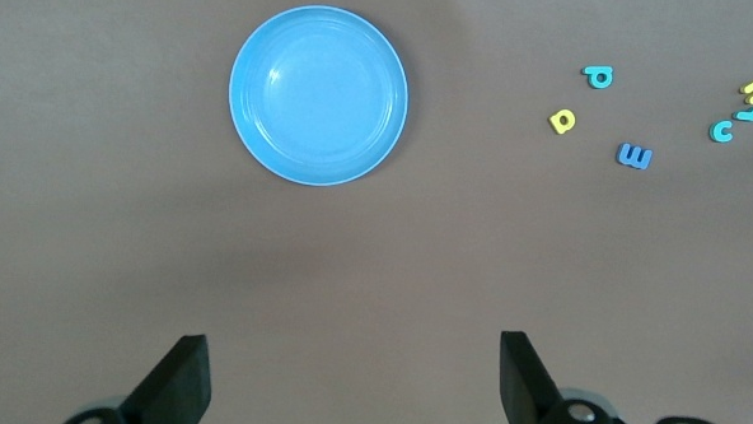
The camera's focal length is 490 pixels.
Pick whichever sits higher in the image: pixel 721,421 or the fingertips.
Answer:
The fingertips
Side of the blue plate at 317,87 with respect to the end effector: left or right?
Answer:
Left
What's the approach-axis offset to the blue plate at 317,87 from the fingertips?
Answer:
~40.8 centimeters
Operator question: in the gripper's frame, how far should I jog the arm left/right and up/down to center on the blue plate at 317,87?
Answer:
Left: 7.1 centimeters, up: 10.5 centimeters
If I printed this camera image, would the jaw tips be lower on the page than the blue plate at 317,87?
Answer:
Yes
